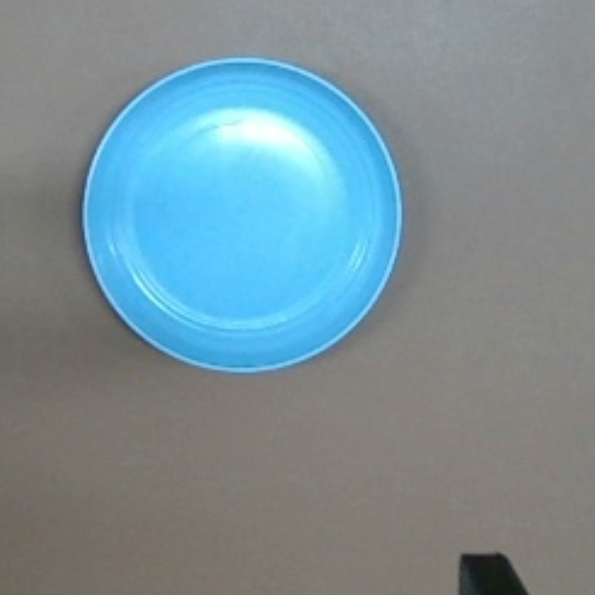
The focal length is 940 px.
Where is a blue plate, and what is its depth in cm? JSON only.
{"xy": [245, 206], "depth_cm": 59.8}
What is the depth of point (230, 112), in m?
0.587
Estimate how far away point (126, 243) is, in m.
0.598
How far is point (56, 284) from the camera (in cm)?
60.9
